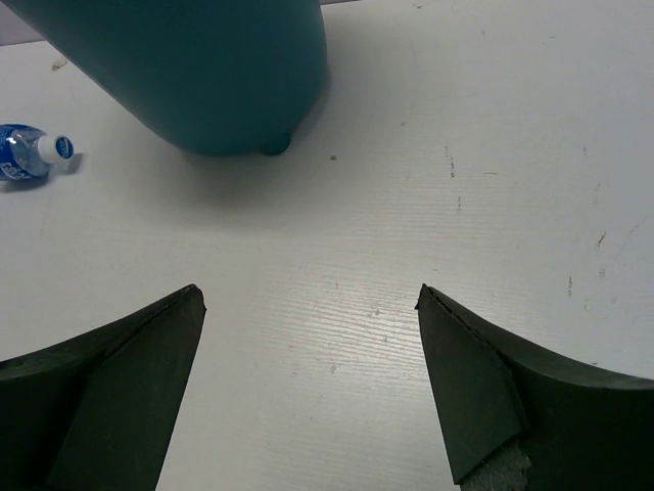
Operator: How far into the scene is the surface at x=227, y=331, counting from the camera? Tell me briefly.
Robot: 34.8 cm, roughly.
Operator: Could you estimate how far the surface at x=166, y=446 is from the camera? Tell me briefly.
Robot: 11.7 cm.
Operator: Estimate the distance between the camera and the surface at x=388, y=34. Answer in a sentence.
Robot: The surface at x=388, y=34 sits about 43.1 cm away.
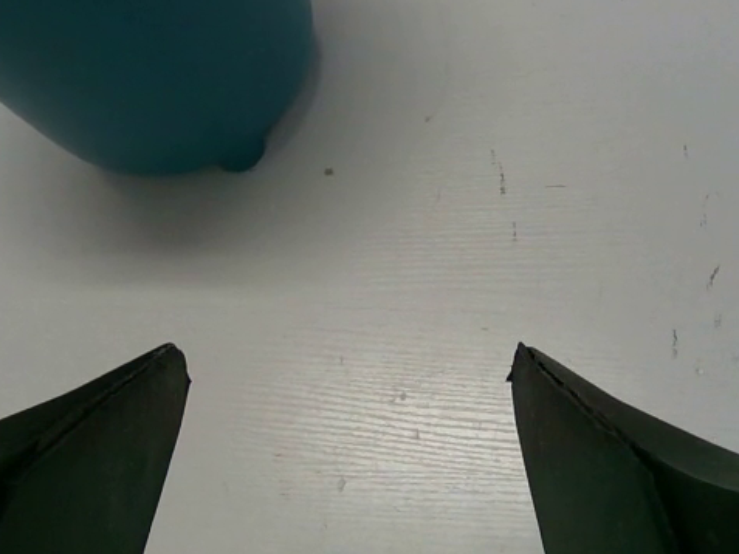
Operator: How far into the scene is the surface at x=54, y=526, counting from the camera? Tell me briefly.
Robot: 8.9 cm, roughly.
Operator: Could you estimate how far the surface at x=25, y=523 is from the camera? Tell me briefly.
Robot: 8.1 cm.
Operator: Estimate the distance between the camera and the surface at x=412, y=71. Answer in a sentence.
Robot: The surface at x=412, y=71 sits about 42.0 cm away.
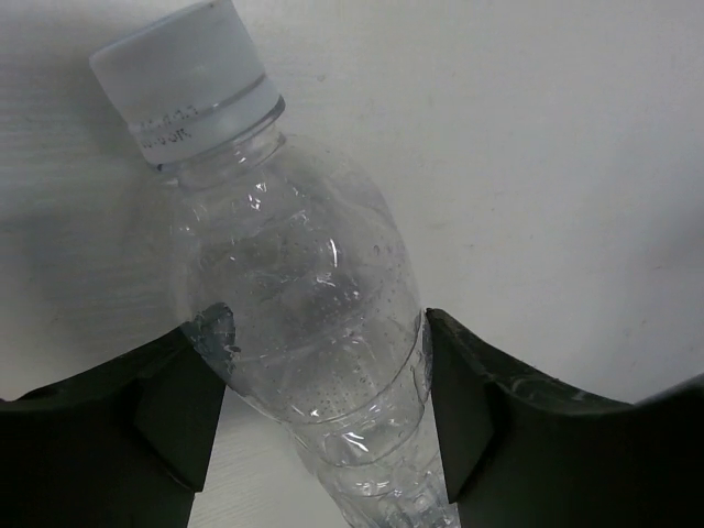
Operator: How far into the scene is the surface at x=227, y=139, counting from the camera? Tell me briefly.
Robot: 10.9 cm, roughly.
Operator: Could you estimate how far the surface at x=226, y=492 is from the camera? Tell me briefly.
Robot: 20.6 cm.
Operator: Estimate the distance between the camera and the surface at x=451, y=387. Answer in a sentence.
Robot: The surface at x=451, y=387 sits about 10.8 cm away.
